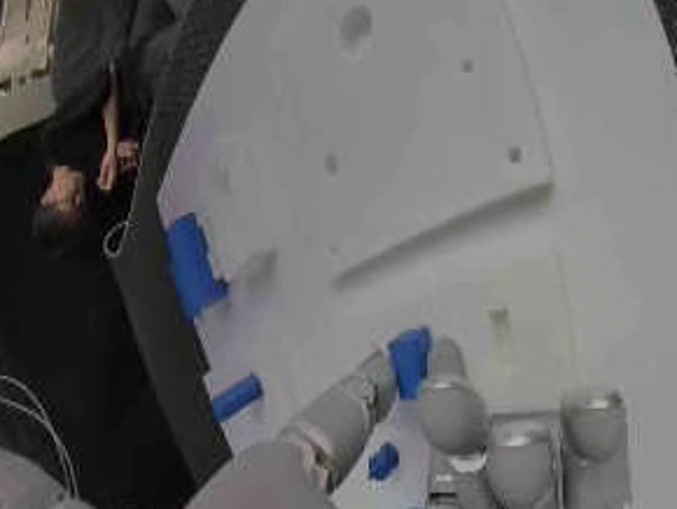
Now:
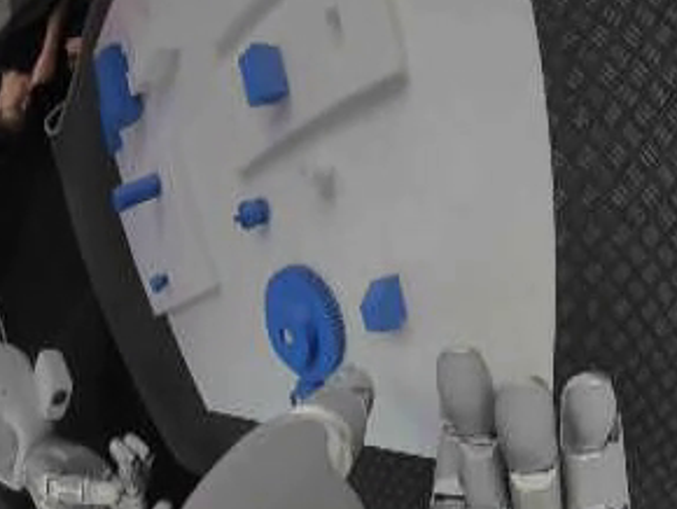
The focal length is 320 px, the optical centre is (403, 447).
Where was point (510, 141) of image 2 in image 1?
[662, 473]
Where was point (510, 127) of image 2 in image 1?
[665, 462]
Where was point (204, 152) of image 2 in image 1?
[314, 374]
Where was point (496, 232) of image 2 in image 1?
out of view
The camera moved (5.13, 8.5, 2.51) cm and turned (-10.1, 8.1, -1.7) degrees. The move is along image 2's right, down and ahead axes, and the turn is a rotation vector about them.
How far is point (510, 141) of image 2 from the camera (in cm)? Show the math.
Match in image 1: (662, 473)
Lens distortion: too large to triangulate
Depth by eye: about 9.7 cm
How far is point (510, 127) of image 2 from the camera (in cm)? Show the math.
Match in image 1: (665, 462)
Lens distortion: too large to triangulate
Depth by eye: about 9.4 cm
